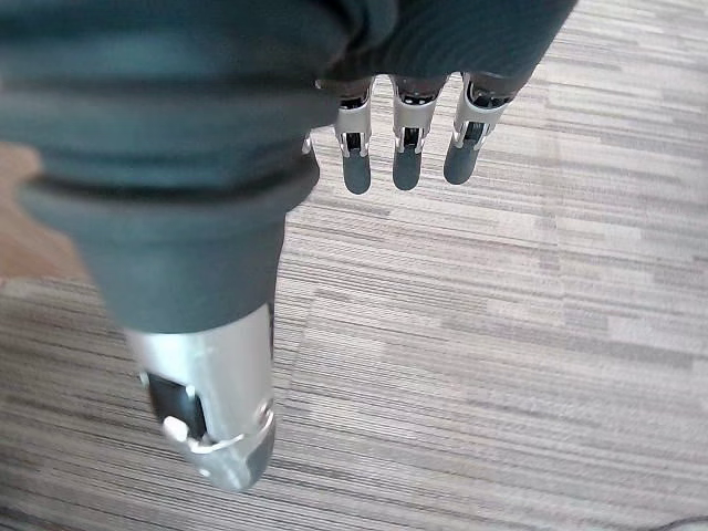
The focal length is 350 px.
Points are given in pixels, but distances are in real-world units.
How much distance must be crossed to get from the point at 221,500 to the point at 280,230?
47.2 cm

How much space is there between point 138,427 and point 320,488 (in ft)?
0.811

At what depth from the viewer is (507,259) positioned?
57.1 cm

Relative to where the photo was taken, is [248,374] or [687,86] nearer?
[248,374]

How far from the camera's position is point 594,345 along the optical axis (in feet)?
1.671

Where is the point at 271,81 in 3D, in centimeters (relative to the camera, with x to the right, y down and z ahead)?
(-0.9, -2.8, 4.9)

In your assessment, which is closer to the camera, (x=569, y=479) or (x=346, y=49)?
(x=346, y=49)

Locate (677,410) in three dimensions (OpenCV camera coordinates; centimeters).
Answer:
(46.3, 17.5, 47.0)

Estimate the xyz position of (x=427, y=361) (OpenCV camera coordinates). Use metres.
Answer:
(0.129, 0.113, 0.500)

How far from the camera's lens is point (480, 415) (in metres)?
0.469

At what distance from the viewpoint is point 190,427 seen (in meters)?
0.069

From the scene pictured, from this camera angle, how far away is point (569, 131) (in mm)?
693

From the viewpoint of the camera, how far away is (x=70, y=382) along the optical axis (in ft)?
1.577

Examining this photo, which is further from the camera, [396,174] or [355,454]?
[355,454]

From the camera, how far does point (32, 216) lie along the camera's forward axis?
2.00 inches

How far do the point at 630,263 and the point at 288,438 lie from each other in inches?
23.53

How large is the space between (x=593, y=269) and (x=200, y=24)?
675 millimetres

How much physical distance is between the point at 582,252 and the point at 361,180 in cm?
55.5

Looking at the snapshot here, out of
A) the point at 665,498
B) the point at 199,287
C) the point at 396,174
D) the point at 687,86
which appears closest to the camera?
the point at 199,287

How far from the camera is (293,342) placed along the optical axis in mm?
509

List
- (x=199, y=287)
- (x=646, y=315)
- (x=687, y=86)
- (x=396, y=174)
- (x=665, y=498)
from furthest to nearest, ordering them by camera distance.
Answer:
(x=687, y=86)
(x=646, y=315)
(x=665, y=498)
(x=396, y=174)
(x=199, y=287)

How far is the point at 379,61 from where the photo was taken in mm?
82

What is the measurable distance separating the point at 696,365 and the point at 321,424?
543 millimetres
